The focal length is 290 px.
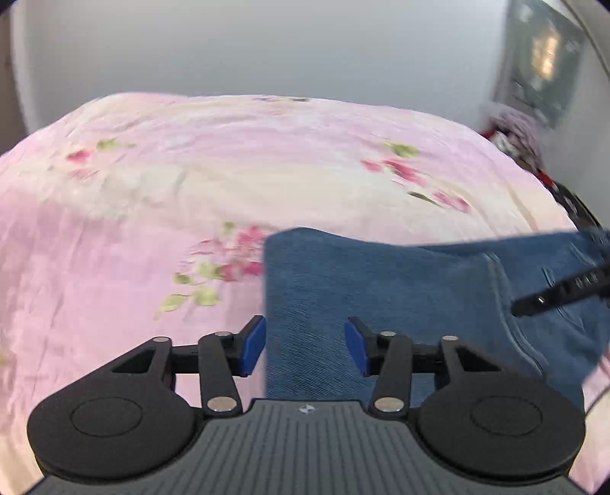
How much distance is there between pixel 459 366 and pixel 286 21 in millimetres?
1678

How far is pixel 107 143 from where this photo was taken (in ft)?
1.414

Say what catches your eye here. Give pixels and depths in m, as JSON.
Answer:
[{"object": "pink floral bedspread", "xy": [153, 213], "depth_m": 0.337}]

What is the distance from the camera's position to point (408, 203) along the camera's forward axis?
1.335 ft

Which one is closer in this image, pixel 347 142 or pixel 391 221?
pixel 391 221

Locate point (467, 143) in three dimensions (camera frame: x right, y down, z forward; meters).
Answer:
(0.416, -0.287, 0.606)

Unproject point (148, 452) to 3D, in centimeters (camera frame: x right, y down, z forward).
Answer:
(-3.1, 4.0, 4.0)

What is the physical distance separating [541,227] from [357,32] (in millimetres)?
1427

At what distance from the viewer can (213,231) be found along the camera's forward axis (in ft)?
1.080

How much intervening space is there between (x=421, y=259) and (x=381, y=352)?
23.4cm

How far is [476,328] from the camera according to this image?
25.3 centimetres

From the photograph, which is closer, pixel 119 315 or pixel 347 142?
pixel 119 315

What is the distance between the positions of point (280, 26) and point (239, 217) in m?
1.435

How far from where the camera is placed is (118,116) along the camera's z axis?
0.528 metres

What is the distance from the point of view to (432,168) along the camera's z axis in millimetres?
502

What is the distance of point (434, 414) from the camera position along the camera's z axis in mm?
53

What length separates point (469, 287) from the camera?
0.282 meters

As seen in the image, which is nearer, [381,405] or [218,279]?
[381,405]
